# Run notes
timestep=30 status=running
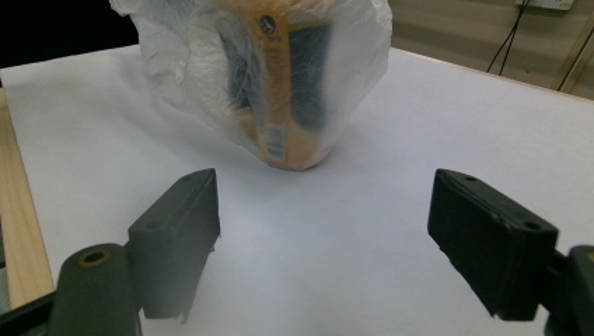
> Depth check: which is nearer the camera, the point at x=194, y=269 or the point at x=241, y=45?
the point at x=194, y=269
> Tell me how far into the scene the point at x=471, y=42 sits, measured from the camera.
1357 mm
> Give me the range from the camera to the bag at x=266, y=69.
206 mm
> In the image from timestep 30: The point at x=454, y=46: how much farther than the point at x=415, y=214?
1199 mm
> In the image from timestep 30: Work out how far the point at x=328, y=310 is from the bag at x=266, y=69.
153 mm
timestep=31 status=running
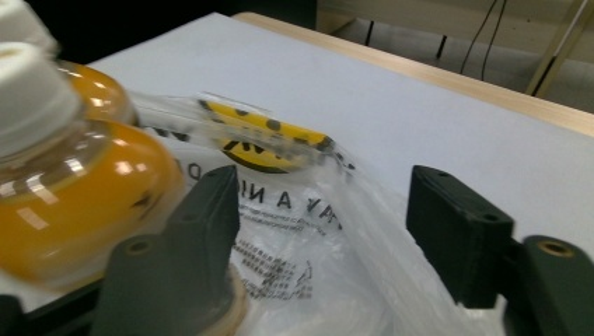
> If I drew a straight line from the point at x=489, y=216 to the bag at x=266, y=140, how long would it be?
183 mm
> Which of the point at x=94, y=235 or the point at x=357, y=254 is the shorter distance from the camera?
the point at x=94, y=235
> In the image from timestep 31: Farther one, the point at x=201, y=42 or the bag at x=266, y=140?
the point at x=201, y=42
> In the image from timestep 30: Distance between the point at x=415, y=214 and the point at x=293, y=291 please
104 mm
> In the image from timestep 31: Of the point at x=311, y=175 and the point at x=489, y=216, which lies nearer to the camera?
the point at x=489, y=216
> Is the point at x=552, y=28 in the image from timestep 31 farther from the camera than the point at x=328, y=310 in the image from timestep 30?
yes
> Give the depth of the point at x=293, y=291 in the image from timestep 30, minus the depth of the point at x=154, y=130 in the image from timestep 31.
-75 mm
